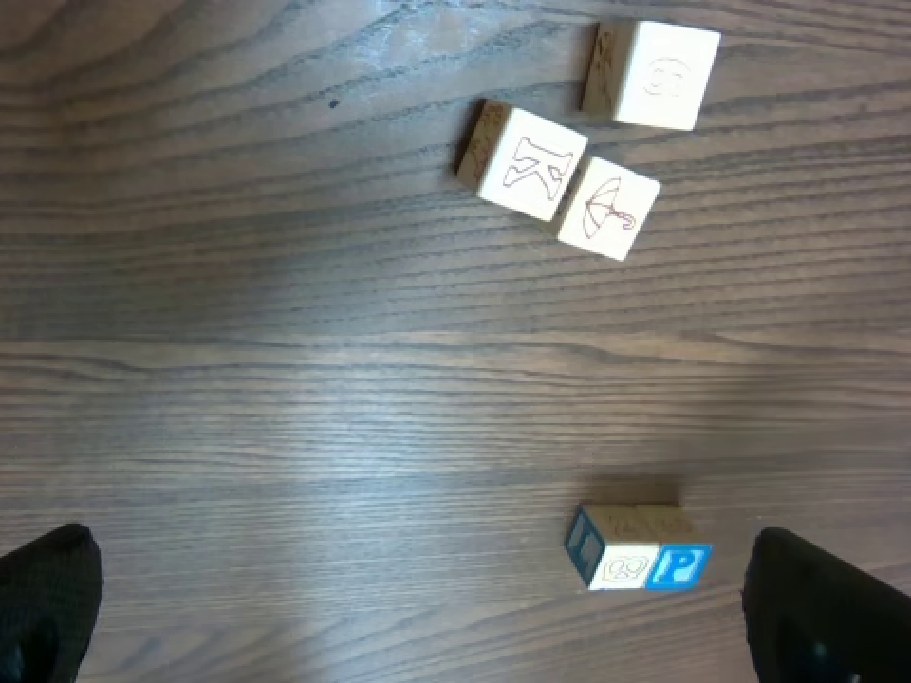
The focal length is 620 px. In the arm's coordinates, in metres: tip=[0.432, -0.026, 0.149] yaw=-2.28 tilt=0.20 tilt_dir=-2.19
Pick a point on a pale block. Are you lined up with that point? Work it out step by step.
Pale block: pixel (522, 150)
Going straight down, the gripper lands at: (330, 260)
Offset right in the picture: about 0.061 m
Offset up in the picture: about 0.044 m
Picture right, in the arm's axes = (cos(yaw), sin(yaw)) = (cos(-2.28), sin(-2.28)) = (-0.651, -0.759)
Picture up, in the arm's axes = (-sin(yaw), cos(yaw)) = (0.759, -0.651)
Move = offset right * picture right + offset up * picture up = 0.061 * (-0.651, -0.759) + 0.044 * (0.759, -0.651) = (-0.006, -0.075) m
Goal = tip + move = (0.432, -0.026) + (-0.006, -0.075) = (0.426, -0.101) m
Distance to move = sqrt((-0.006)^2 + (-0.075)^2) = 0.075 m
Lined up (within 0.02 m)? 0.075 >= 0.02, so no
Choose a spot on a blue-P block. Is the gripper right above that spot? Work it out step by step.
Blue-P block: pixel (674, 575)
Going straight down, the gripper lands at: (330, 260)
Offset right in the picture: about 0.162 m
Offset up in the picture: about -0.166 m
Picture right, in the arm's axes = (cos(yaw), sin(yaw)) = (cos(-2.28), sin(-2.28)) = (-0.651, -0.759)
Picture up, in the arm's axes = (-sin(yaw), cos(yaw)) = (0.759, -0.651)
Move = offset right * picture right + offset up * picture up = 0.162 * (-0.651, -0.759) + (-0.166) * (0.759, -0.651) = (-0.231, -0.015) m
Goal = tip + move = (0.432, -0.026) + (-0.231, -0.015) = (0.201, -0.041) m
Distance to move = sqrt((-0.231)^2 + (-0.015)^2) = 0.231 m
Lined up (within 0.02 m)? 0.231 >= 0.02, so no
